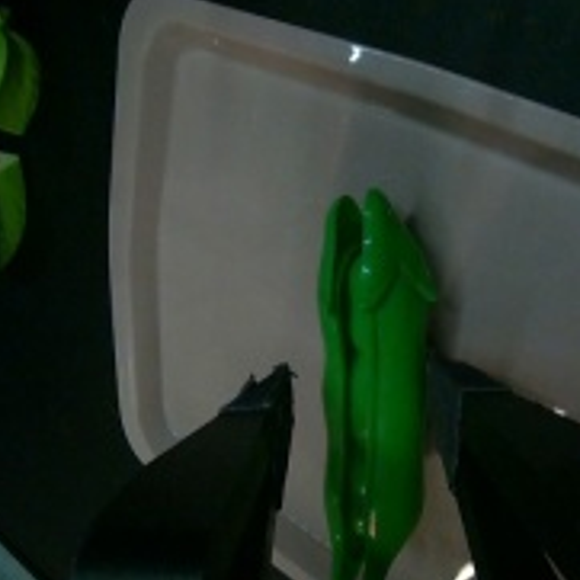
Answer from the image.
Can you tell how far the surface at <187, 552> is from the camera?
The surface at <187, 552> sits about 7.2 cm away.
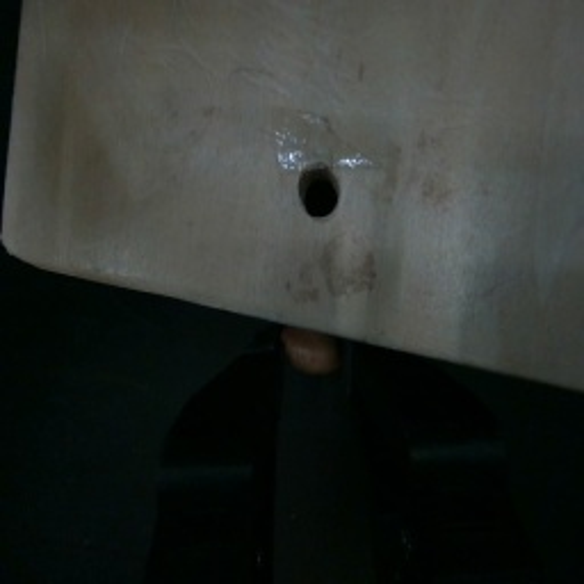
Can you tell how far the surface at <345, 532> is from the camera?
The surface at <345, 532> sits about 18.3 cm away.
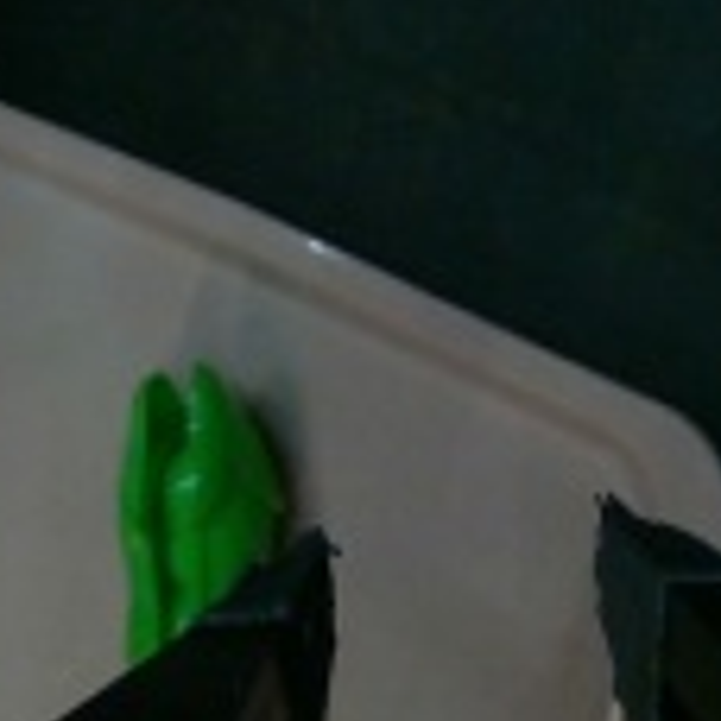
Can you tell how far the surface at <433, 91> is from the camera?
The surface at <433, 91> sits about 19.9 cm away.
